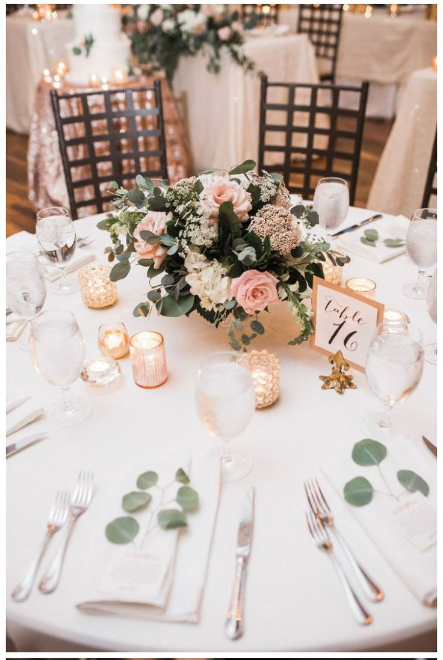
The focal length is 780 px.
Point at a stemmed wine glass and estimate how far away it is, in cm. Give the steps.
Pixel: (226, 408)
Opposite edges: (219, 352), (234, 481)
Span in the image = sqrt((234 - 219)**2 + (481 - 352)**2) = 130 px
Physical span ~ 16.6 cm
Depth = focal length * physical span / span in the image = 780 * 16.6 / 130 = 99.6 cm
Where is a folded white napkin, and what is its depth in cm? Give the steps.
Pixel: (161, 552)
Opposite edges: (123, 615), (194, 458)
Span in the image = sqrt((194 - 123)**2 + (615 - 458)**2) = 172 px
Physical span ~ 20.6 cm
Depth = focal length * physical span / span in the image = 780 * 20.6 / 172 = 93.4 cm
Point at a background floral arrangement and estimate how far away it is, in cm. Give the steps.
Pixel: (219, 247)
Opposite edges: (101, 222), (340, 265)
Span in the image = sqrt((340 - 101)**2 + (265 - 222)**2) = 243 px
Physical span ~ 38.8 cm
Depth = focal length * physical span / span in the image = 780 * 38.8 / 243 = 124.5 cm
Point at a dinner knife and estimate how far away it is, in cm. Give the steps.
Pixel: (240, 568)
Opposite edges: (232, 638), (252, 488)
Span in the image = sqrt((252 - 232)**2 + (638 - 488)**2) = 151 px
Physical span ~ 18.1 cm
Depth = focal length * physical span / span in the image = 780 * 18.1 / 151 = 93.5 cm
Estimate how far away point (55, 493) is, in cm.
104.1
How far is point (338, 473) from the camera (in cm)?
105.8
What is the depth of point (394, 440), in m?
1.099
